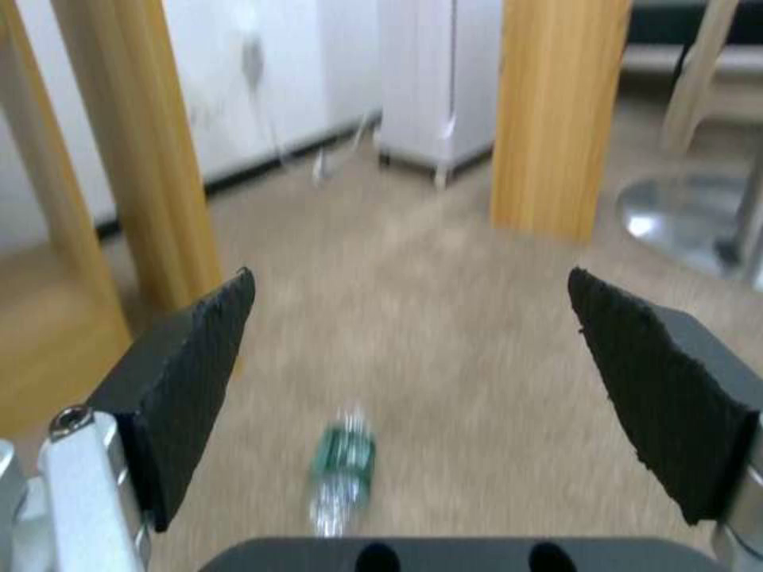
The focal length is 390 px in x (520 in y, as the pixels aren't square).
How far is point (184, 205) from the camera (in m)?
0.53
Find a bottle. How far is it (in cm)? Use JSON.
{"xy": [342, 468], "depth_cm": 43.8}
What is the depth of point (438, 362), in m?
0.62
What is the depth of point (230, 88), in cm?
122.0
